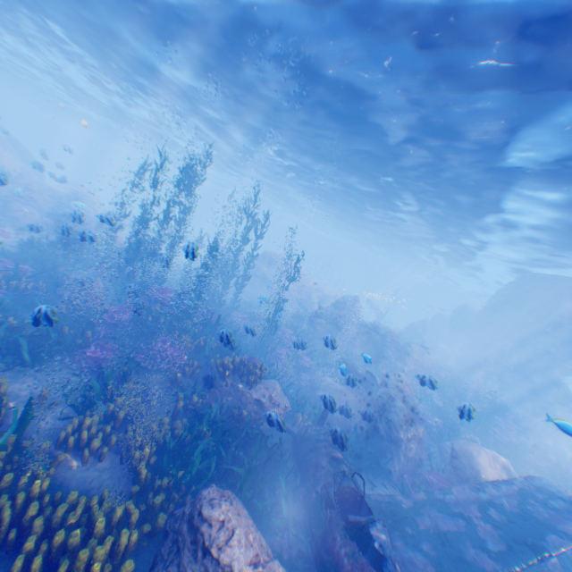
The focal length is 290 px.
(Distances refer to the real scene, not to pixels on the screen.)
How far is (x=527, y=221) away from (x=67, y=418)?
22509mm

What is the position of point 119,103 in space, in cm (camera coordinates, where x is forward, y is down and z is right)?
(2752, -1758, -1604)

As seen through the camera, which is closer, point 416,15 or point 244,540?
point 244,540

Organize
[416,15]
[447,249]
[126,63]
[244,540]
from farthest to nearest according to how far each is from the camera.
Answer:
1. [447,249]
2. [126,63]
3. [416,15]
4. [244,540]

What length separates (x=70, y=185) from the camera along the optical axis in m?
28.2

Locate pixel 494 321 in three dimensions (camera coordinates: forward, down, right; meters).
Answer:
(29.03, 3.58, 21.18)

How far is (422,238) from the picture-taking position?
99.8 feet

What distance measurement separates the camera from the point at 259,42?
11031mm

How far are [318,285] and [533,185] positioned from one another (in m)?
21.1

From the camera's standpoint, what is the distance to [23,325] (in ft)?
29.1

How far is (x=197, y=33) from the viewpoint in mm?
12055

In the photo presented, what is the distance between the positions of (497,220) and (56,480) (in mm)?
23159

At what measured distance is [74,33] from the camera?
16812 mm

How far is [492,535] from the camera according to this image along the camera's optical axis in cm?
671

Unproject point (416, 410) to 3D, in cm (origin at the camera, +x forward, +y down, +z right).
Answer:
(1284, 560, 588)

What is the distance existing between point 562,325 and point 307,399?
22.9m

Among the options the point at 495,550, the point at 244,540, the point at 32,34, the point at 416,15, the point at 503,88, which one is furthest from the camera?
the point at 32,34

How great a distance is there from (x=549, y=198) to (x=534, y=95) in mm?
7207

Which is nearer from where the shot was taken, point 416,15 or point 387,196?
point 416,15

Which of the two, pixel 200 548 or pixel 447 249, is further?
pixel 447 249

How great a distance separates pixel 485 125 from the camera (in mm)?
10414

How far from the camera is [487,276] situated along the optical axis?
35875 millimetres

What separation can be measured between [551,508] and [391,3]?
13714 millimetres
